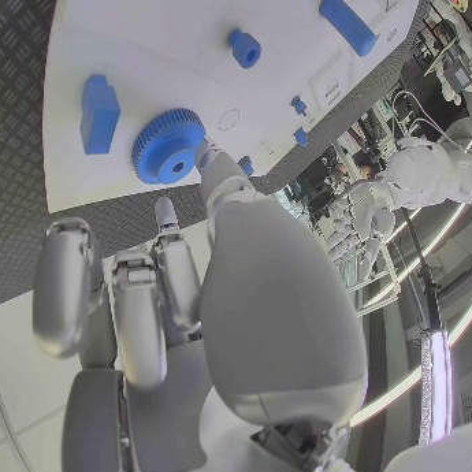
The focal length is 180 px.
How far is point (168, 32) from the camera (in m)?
0.061
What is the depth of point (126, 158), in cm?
12.1
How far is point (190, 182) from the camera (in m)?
0.218
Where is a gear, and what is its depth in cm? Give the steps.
Pixel: (168, 144)
Edges: (138, 177), (198, 117)
Span in the image = sqrt((198 - 138)^2 + (177 - 117)^2) = 85 px
True span: about 5.6 cm
Depth = focal length * true span / span in the image = 180 * 5.6 / 85 = 11.9 cm
